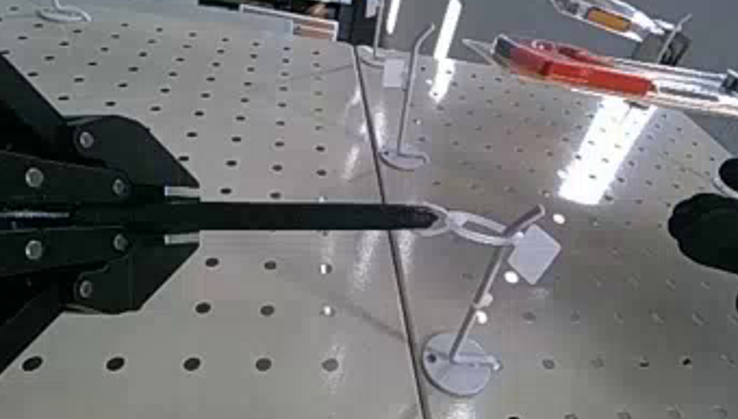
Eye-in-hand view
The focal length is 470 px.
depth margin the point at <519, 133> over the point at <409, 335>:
0.19 meters
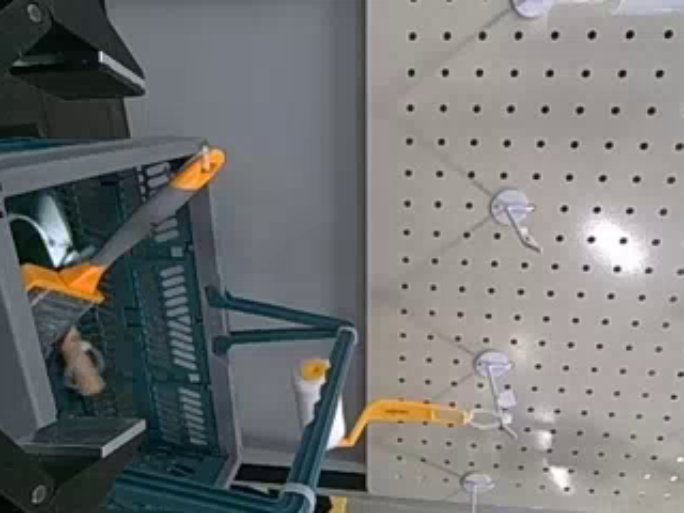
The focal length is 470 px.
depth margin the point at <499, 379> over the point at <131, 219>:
0.17 meters
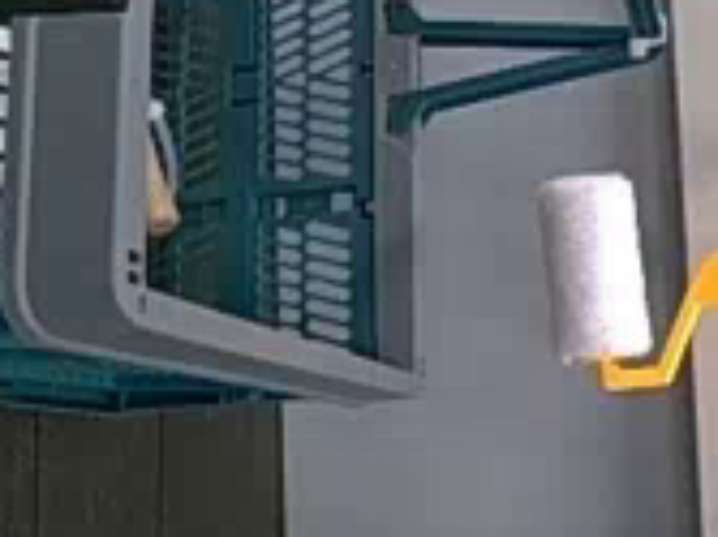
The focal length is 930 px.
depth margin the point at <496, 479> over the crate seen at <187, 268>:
0.08 meters
